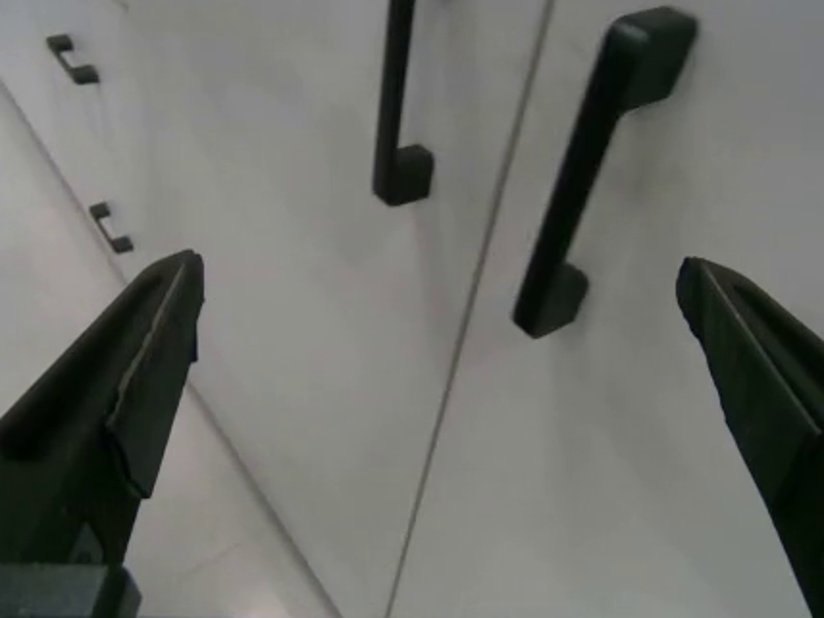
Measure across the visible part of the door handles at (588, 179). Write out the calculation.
True size ≈ 9.3 cm
Edge pixels: (524, 329), (662, 9)
Size in the image = sqrt((662 - 524)^2 + (329 - 9)^2) = 348 px
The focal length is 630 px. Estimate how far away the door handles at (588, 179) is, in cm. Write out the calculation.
Depth = focal length * true size / size in the image = 630 * 9.3 / 348 = 16.8 cm
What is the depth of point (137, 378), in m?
0.09
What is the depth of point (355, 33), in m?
0.25
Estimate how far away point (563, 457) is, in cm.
22.6
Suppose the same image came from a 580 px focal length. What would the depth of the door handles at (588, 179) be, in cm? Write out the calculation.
Depth = focal length * true size / size in the image = 580 * 9.3 / 348 = 15.5 cm
